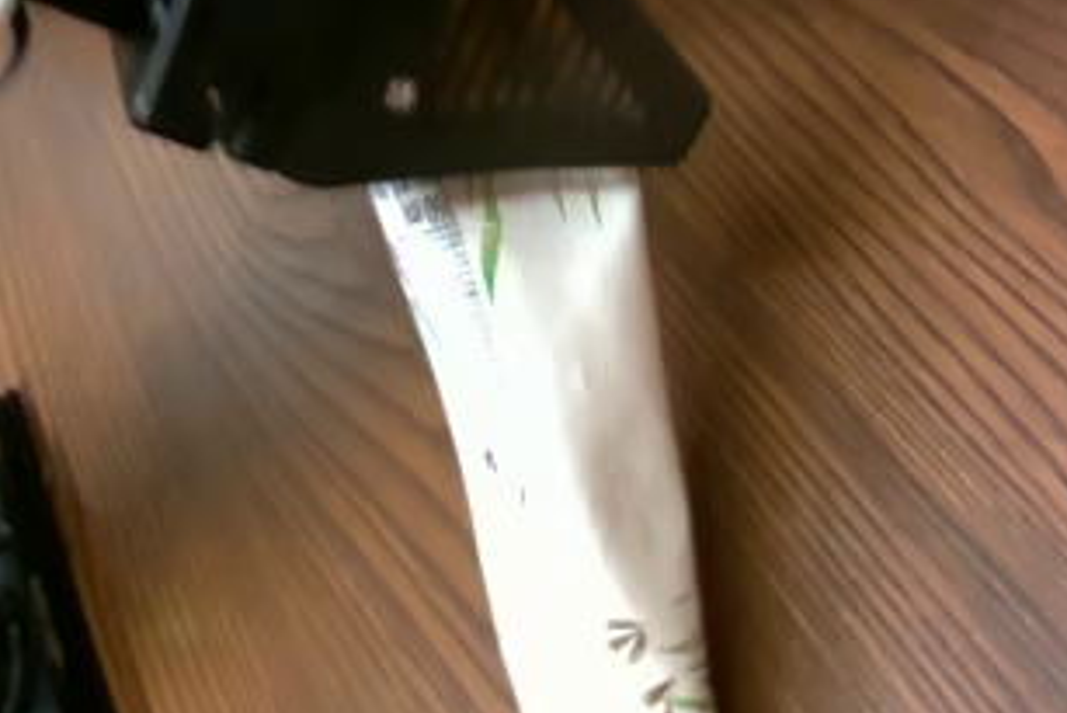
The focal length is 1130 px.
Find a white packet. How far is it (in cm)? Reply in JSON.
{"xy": [519, 255], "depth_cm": 23.0}
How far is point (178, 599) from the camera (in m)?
0.439
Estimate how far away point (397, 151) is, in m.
0.193
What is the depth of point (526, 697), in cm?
27.7
